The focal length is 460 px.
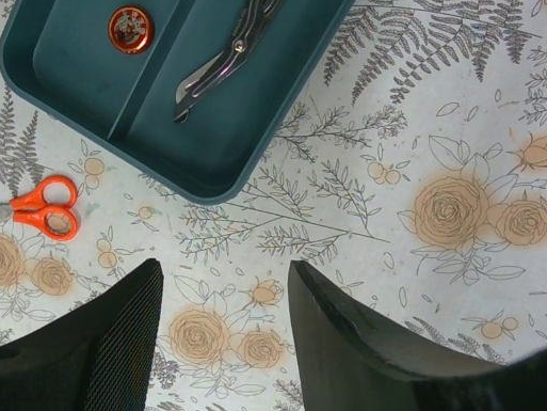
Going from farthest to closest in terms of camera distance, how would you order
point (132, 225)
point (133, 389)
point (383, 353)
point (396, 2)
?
point (132, 225), point (396, 2), point (133, 389), point (383, 353)

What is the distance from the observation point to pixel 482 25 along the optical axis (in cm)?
25.4

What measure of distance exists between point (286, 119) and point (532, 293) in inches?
6.88

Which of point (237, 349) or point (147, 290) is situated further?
point (237, 349)

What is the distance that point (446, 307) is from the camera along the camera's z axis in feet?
0.94

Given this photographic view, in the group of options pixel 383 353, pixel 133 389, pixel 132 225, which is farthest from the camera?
pixel 132 225

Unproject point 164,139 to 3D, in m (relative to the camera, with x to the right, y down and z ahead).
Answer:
(-0.065, -0.039, 0.272)

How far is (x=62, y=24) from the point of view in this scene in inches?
10.29

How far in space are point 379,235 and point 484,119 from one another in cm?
8.5

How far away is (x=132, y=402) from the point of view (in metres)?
0.10

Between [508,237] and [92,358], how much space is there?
260mm

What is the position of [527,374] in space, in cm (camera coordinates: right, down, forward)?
(2.0, 1.4, 3.9)

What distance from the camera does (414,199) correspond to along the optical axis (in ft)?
0.90

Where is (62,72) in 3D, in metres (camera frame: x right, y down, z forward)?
(-0.127, -0.080, 0.266)

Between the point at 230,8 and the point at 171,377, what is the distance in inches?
9.28

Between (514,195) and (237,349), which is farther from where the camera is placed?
(237,349)

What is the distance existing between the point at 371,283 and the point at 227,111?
13.4 centimetres

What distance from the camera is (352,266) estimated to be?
0.28m

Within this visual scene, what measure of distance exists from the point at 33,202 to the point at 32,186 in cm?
1.1

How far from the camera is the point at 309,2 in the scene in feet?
0.83

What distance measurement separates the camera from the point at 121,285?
0.375ft

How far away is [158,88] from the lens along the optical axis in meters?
0.27

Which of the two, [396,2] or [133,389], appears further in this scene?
[396,2]
